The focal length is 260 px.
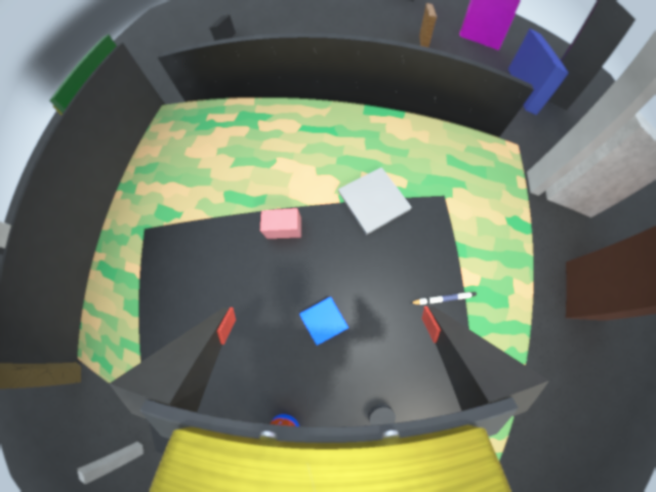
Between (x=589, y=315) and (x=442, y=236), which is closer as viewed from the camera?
(x=442, y=236)

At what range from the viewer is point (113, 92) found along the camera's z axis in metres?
0.346

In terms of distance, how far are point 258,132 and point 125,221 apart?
34.1cm

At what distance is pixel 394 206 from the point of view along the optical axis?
0.391 metres

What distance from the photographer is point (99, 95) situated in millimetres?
314

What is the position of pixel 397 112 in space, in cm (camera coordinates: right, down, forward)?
(14.1, -27.2, 45.9)

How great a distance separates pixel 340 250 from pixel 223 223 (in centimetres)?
20.1

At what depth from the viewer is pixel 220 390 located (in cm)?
33.2

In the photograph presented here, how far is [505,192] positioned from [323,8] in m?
2.631

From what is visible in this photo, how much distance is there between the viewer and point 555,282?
0.983m

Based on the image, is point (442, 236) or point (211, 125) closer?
point (442, 236)

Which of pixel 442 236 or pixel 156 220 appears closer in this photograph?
pixel 442 236

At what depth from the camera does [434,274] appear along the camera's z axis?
1.210ft

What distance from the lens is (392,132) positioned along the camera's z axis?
17.49 inches

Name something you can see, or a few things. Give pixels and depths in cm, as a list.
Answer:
- block (323, 321): 31.4 cm
- pencil (445, 298): 35.0 cm
- cap (381, 415): 30.0 cm
- tile (374, 200): 39.5 cm

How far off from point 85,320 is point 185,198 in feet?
1.216

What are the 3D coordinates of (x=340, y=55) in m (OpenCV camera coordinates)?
(0.027, -0.403, 0.439)

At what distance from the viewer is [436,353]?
1.102ft
